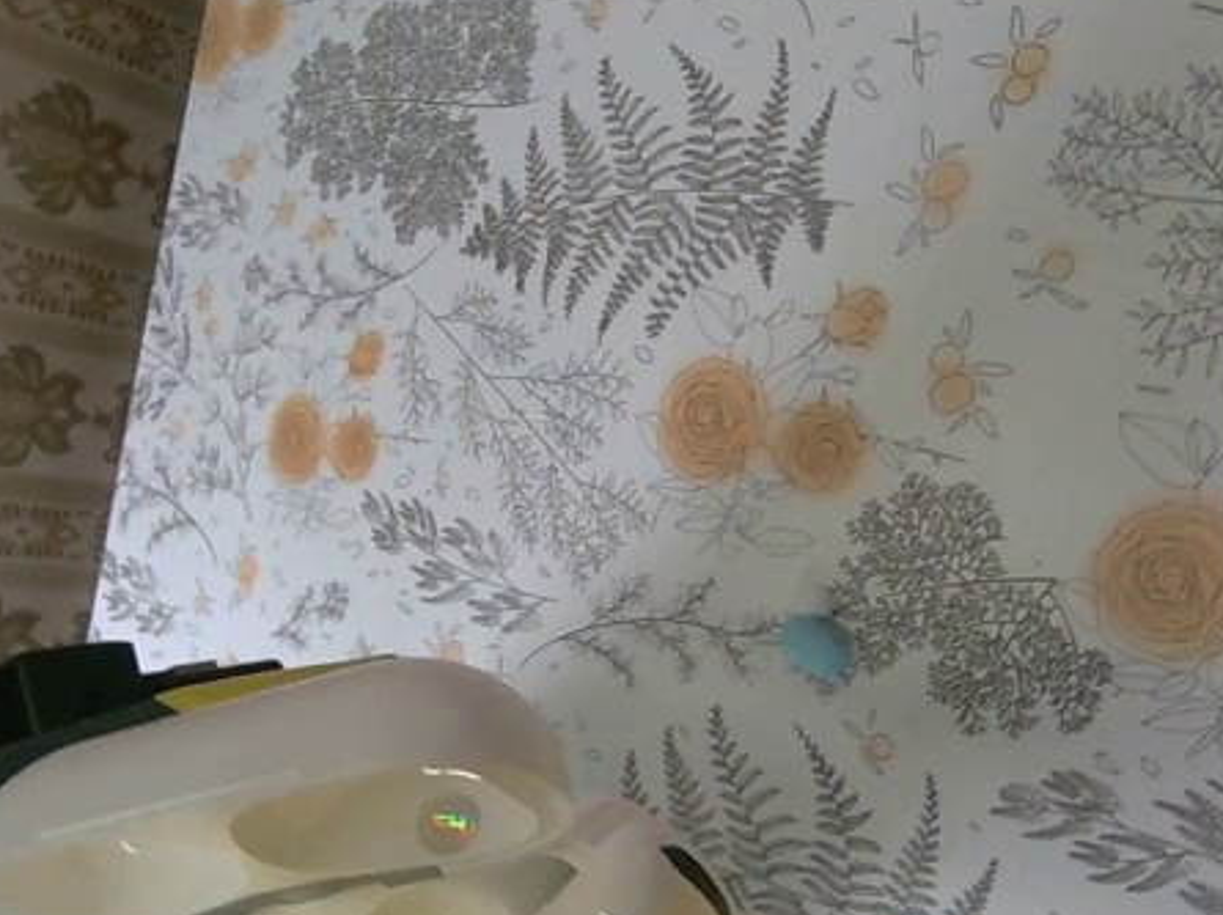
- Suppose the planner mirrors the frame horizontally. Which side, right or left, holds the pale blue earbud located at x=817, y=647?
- left
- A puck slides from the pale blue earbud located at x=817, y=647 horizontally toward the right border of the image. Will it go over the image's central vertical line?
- no
